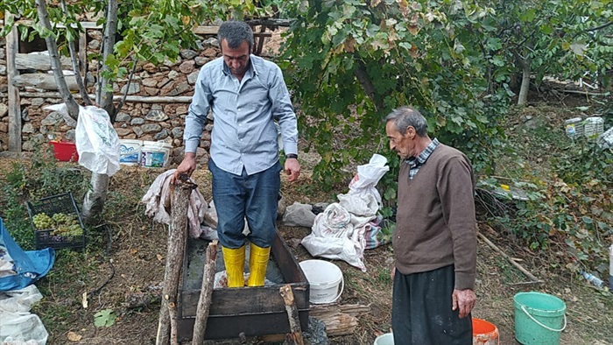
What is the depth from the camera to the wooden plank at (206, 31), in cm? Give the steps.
Edges: (193, 30), (218, 30)
Real size across the line of sight ~ 34.0 cm
Apparent size = 218 - 193 = 25 px
Focal length ~ 510 px
Distance = focal length * real size / apparent size = 510 * 34.0 / 25 = 693.6 cm
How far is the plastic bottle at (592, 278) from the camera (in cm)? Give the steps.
Edges: (582, 273), (603, 285)
Real size across the line of sight ~ 25.5 cm
Apparent size = sqrt((603 - 582)**2 + (285 - 273)**2) = 24 px
Distance = focal length * real size / apparent size = 510 * 25.5 / 24 = 541.9 cm
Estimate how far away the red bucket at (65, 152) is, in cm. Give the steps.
Edges: (49, 142), (77, 161)
Real size across the line of sight ~ 44.8 cm
Apparent size = sqrt((77 - 49)**2 + (161 - 142)**2) = 34 px
Distance = focal length * real size / apparent size = 510 * 44.8 / 34 = 672.0 cm
